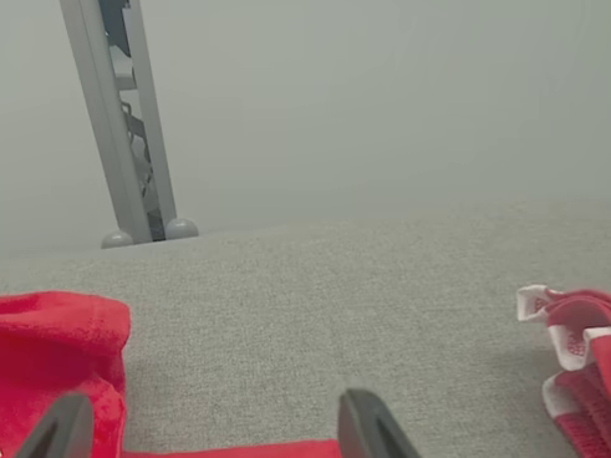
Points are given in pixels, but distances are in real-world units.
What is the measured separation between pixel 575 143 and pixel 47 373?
67.5cm

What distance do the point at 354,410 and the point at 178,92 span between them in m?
0.611

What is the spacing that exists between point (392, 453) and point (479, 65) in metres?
0.660

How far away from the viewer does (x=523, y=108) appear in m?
0.728

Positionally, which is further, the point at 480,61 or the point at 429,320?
the point at 480,61

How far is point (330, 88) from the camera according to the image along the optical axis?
2.260 feet

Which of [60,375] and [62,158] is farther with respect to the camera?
[62,158]

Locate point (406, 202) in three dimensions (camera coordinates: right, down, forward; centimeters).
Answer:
(11.3, -2.8, 75.8)

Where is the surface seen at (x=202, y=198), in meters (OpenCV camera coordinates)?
(-0.121, -0.035, 0.724)

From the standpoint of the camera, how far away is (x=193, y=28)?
0.644 meters

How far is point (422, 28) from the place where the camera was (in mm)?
676

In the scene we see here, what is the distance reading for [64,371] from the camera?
0.753ft

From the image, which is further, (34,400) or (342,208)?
(342,208)

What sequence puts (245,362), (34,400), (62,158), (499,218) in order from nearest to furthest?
(34,400), (245,362), (499,218), (62,158)

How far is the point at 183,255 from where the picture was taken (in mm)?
406

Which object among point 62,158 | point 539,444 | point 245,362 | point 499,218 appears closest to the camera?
point 539,444

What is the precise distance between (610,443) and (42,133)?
601 millimetres

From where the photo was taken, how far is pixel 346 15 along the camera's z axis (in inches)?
26.02

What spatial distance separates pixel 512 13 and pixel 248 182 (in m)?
0.305

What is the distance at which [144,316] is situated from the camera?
0.330 metres

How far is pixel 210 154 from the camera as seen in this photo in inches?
27.65

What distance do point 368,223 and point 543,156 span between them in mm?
390

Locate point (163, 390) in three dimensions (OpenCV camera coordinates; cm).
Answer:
(-6.5, 7.3, 27.1)
